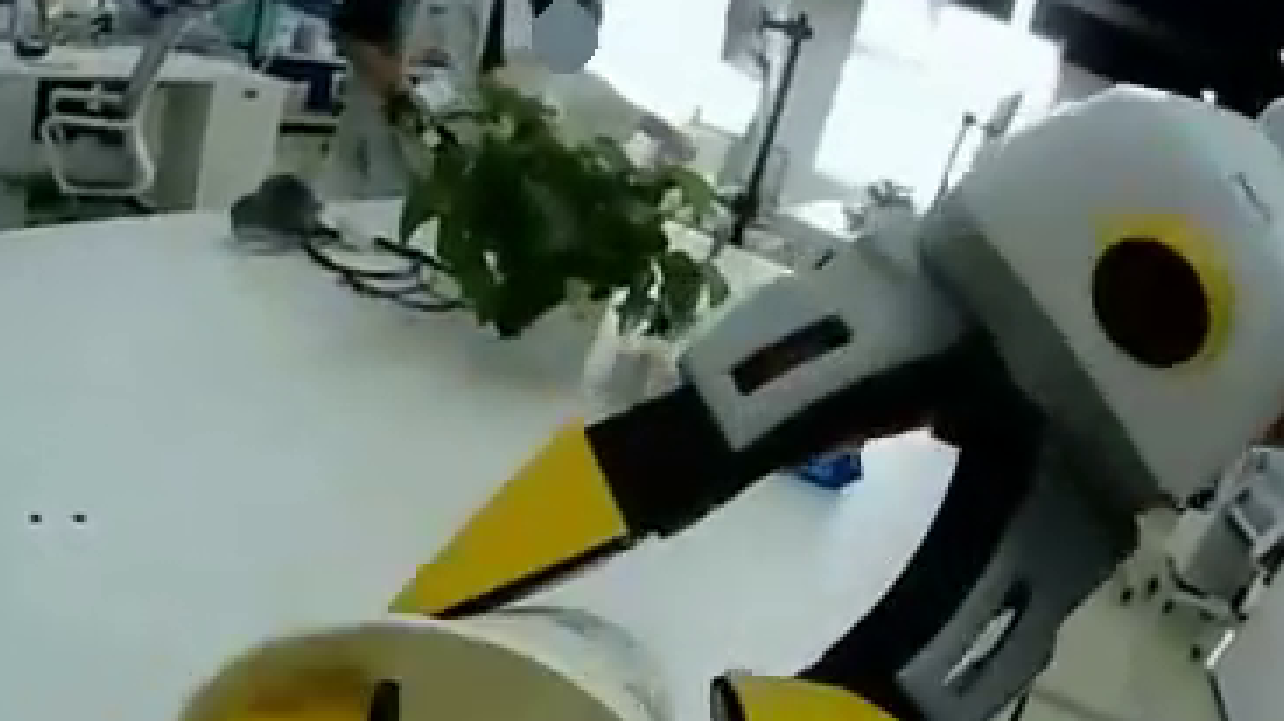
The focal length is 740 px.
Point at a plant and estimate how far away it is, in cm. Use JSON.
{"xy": [547, 218], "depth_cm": 74.3}
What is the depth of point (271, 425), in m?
0.629
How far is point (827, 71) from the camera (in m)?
5.234
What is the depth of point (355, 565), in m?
0.500
